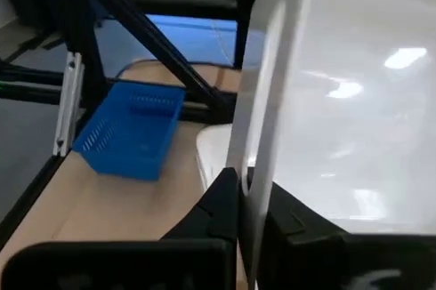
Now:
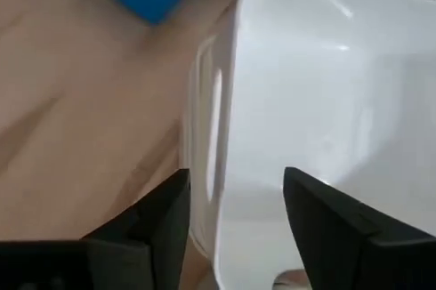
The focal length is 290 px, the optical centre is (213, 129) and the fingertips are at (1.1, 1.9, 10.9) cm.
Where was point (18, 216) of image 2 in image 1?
out of view
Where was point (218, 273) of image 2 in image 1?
out of view
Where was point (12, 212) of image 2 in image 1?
out of view
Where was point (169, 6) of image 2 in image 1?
[161, 164]
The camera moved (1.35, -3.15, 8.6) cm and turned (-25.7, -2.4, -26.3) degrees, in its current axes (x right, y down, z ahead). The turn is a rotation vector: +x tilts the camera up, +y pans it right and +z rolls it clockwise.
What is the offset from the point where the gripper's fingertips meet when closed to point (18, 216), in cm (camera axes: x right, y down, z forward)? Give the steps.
In image 1: out of view, so can't triangulate
Depth ≈ 20.4 cm
Right of the camera ≈ -13.9 cm
Down from the camera ≈ 6.2 cm
Offset = (right, down, depth) − fingertips = (-13.9, 6.2, 20.4) − (1.1, 1.9, 10.9) = (-15.0, 4.3, 9.5) cm
Would closing now pinch that exact spot? no
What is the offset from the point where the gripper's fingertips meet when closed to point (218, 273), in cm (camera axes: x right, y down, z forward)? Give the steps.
In image 1: out of view, so can't triangulate
Depth ≈ 14.5 cm
Right of the camera = (x − centre x) × depth / focal length = (218 − 213) × 14.5 / 290 = 0.2 cm
Down from the camera = (y − centre y) × depth / focal length = (273 − 129) × 14.5 / 290 = 7.2 cm
Offset = (right, down, depth) − fingertips = (0.2, 7.2, 14.5) − (1.1, 1.9, 10.9) = (-0.9, 5.3, 3.6) cm
Would closing now pinch that exact spot? no
